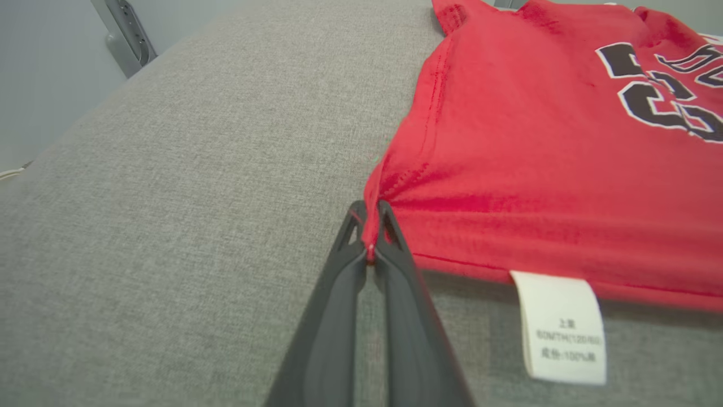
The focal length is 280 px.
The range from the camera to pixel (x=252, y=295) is 11.7 cm.
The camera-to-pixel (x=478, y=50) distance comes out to 20.4 cm.
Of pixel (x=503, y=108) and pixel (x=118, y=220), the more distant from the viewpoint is pixel (x=503, y=108).
